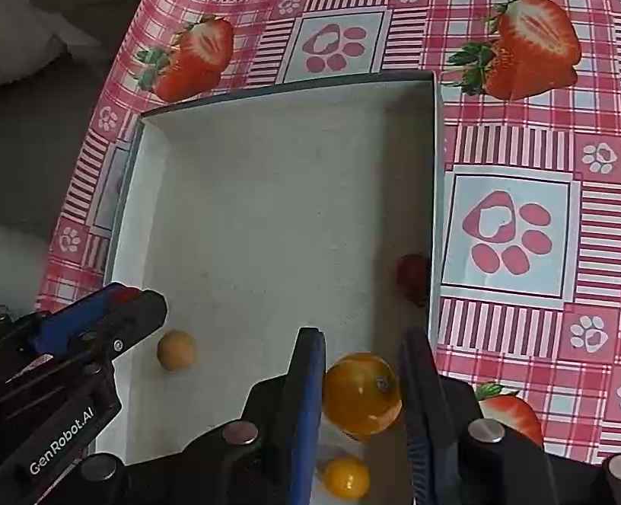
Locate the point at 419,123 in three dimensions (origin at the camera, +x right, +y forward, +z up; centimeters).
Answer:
(6.3, 26.0, 7.5)

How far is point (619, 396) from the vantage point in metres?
0.185

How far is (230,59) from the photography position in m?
0.346

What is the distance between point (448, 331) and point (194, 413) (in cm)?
16.3

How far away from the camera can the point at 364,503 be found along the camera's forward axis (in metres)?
0.223

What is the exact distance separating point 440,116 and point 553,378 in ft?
0.474

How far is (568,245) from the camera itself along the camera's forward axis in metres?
0.213

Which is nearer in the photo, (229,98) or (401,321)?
(401,321)

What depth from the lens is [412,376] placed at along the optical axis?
0.319ft

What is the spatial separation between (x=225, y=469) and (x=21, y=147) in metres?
1.890

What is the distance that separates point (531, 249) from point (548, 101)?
0.089m

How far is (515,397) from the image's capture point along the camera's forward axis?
0.685 feet

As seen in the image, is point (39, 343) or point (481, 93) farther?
point (481, 93)

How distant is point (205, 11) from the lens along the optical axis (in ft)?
1.198

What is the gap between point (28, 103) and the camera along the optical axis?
1.603 m

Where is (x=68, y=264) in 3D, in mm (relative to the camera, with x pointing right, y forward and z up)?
(-180, 314, -11)

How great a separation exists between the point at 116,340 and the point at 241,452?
126mm

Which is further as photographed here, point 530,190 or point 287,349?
point 287,349

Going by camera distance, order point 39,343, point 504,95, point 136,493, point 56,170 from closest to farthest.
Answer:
point 136,493 → point 39,343 → point 504,95 → point 56,170

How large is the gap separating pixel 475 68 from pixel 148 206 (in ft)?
0.794

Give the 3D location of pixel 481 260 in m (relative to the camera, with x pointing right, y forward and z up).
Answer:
(0.088, 0.231, -0.005)

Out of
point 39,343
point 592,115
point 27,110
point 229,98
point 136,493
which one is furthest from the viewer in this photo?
point 27,110

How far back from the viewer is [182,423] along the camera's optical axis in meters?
0.279
